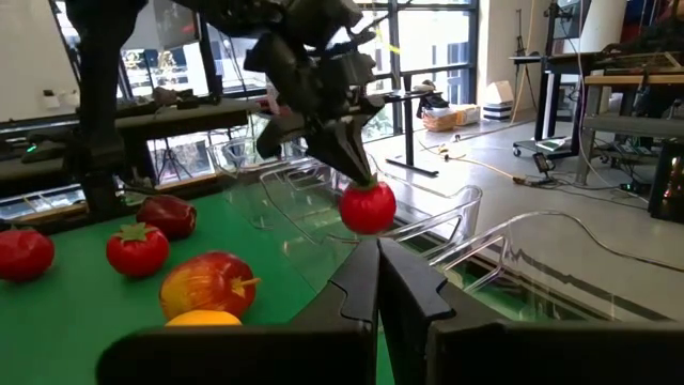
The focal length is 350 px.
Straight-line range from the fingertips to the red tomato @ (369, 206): 29 cm.
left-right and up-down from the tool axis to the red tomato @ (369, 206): Right 1 cm, then down 10 cm.
